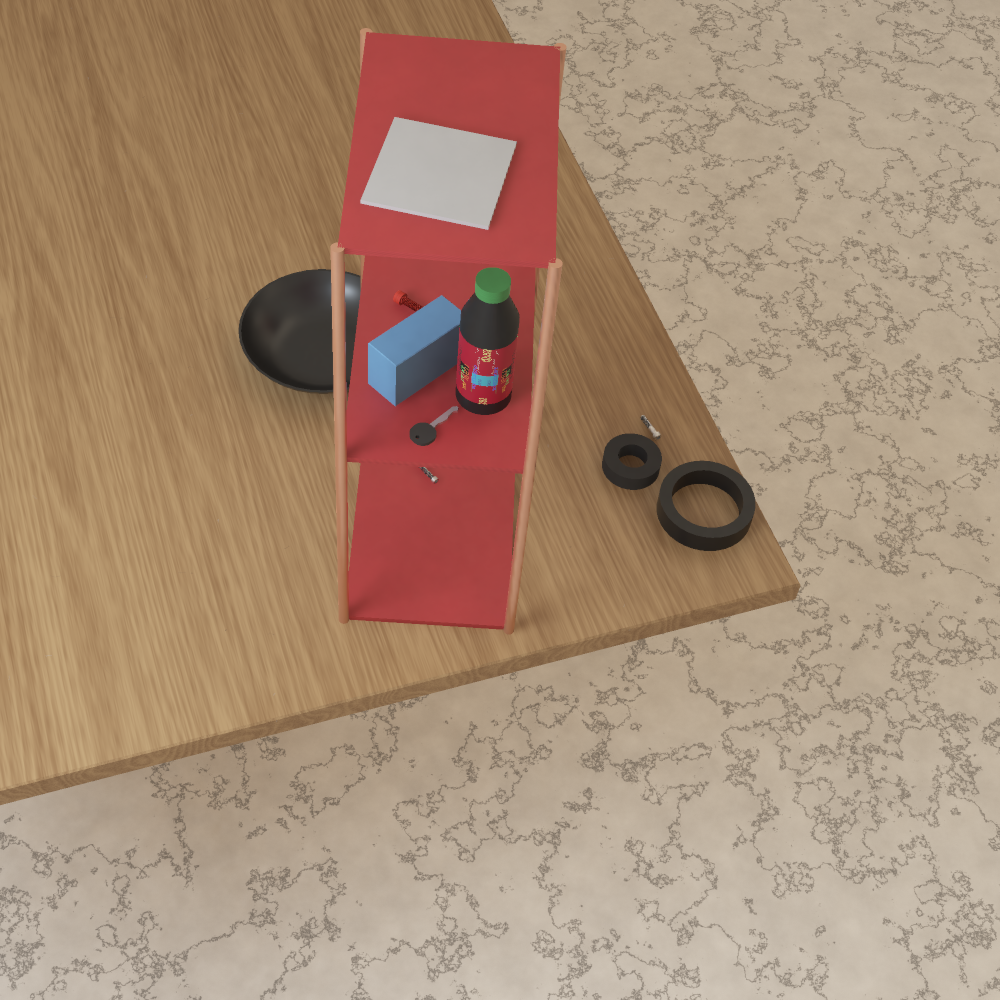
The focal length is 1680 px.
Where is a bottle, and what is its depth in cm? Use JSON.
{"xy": [487, 345], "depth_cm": 143.7}
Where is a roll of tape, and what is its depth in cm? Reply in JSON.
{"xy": [712, 478], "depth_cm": 180.3}
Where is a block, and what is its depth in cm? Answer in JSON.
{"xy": [415, 351], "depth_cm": 147.7}
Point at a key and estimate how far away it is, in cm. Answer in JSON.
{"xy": [429, 430], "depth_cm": 149.1}
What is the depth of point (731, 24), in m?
3.75
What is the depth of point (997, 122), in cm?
360.2
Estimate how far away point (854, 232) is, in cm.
336.6
